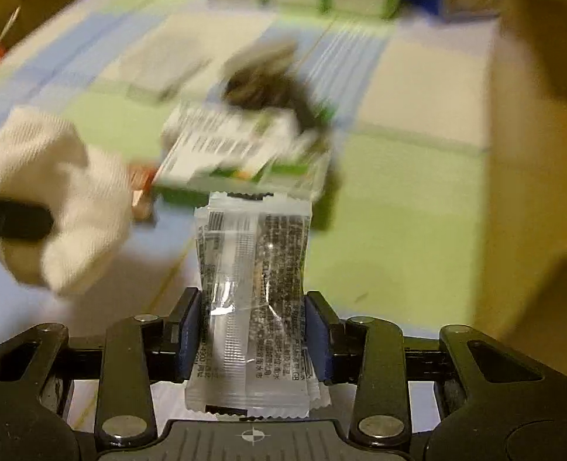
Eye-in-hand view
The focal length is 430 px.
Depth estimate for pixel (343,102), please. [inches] 15.5 inches
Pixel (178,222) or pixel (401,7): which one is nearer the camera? Pixel (178,222)
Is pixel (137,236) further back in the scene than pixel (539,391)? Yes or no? Yes
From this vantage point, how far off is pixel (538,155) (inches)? 6.5 inches
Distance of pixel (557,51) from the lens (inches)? 13.7 inches
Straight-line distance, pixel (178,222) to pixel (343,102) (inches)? 7.6 inches
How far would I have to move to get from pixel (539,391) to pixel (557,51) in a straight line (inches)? 16.4 inches
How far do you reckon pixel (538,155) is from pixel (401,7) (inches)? 17.9 inches
